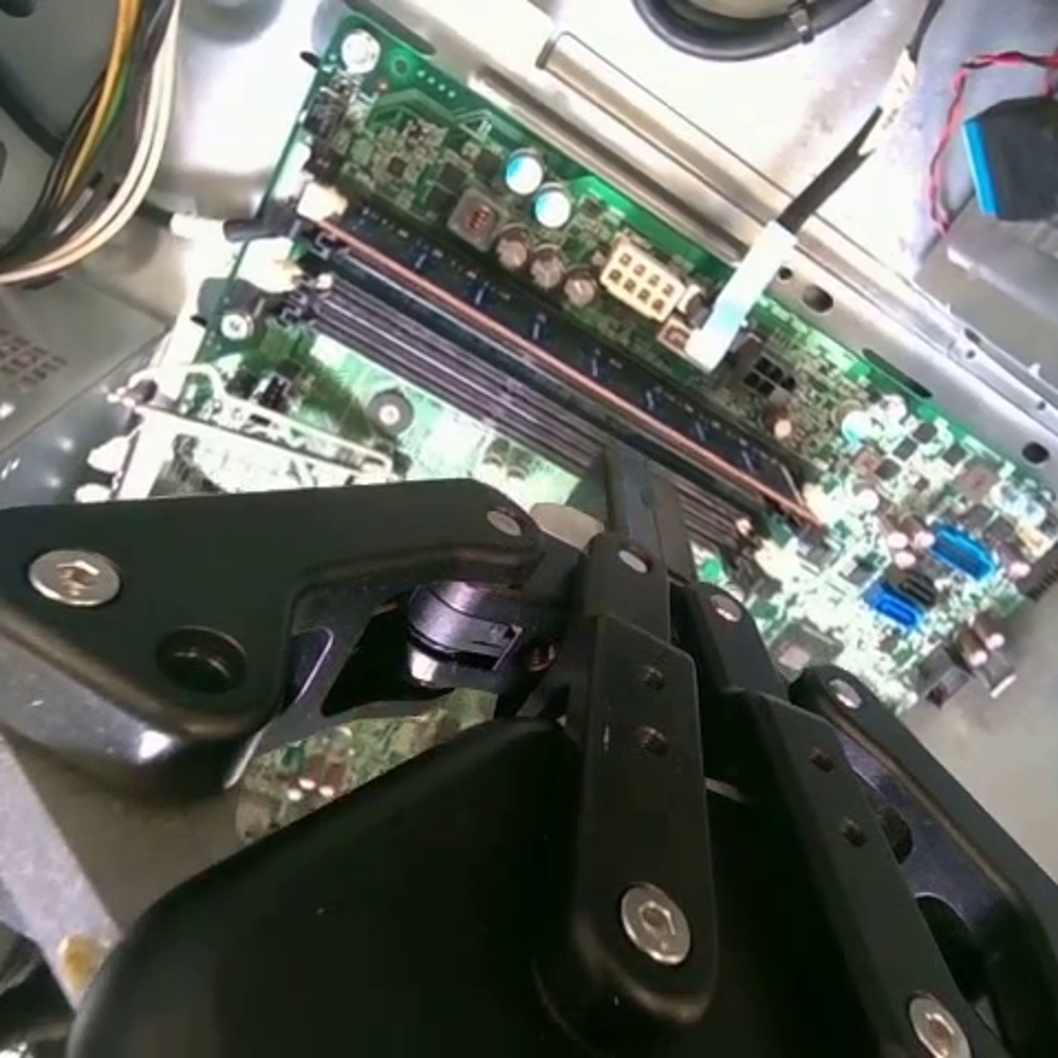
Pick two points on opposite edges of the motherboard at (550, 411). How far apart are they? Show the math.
Physical size ≈ 24.4 cm
Opposite edges: (248, 246), (1012, 664)
Size in pixels = √((1012 − 248)² + (664 − 246)²) = 871 px
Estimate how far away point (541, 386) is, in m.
0.227
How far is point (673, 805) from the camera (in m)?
0.075
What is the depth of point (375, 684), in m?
0.103
